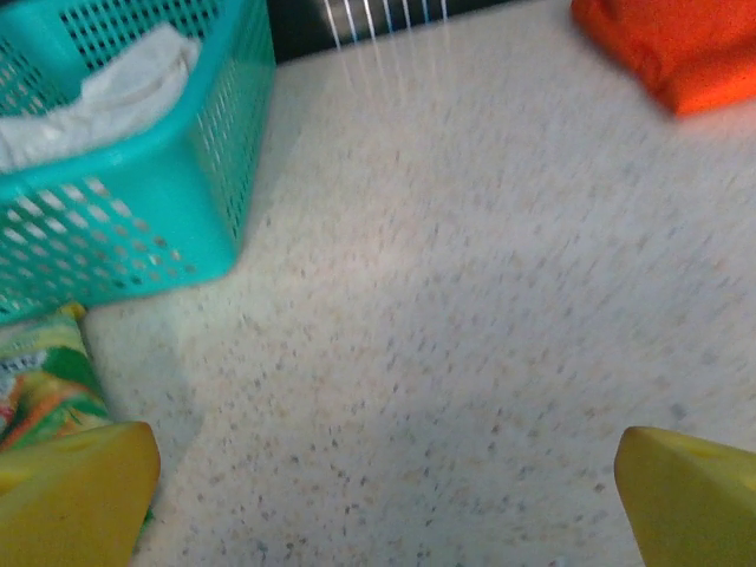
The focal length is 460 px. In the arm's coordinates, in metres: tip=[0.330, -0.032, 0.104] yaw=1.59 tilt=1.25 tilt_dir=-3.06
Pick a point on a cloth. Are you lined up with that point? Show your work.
Cloth: pixel (689, 50)
Spot straight below the gripper: (432, 556)
Offset right in the image ≈ 0.181 m
Offset up in the image ≈ 0.261 m
Image right, in the arm's axes = (cos(yaw), sin(yaw)) = (cos(1.59), sin(1.59)) = (-0.019, 1.000)
Image up, in the arm's axes = (-sin(yaw), cos(yaw)) = (-1.000, -0.019)
Move = offset right * image right + offset up * image up = 0.181 * (-0.019, 1.000) + 0.261 * (-1.000, -0.019) = (-0.264, 0.176) m
Goal = tip + move = (0.330, -0.032) + (-0.264, 0.176) = (0.066, 0.144) m
Distance to move = sqrt((-0.264)^2 + 0.176^2) = 0.317 m
Lined up (within 0.02 m)? 0.317 >= 0.02, so no
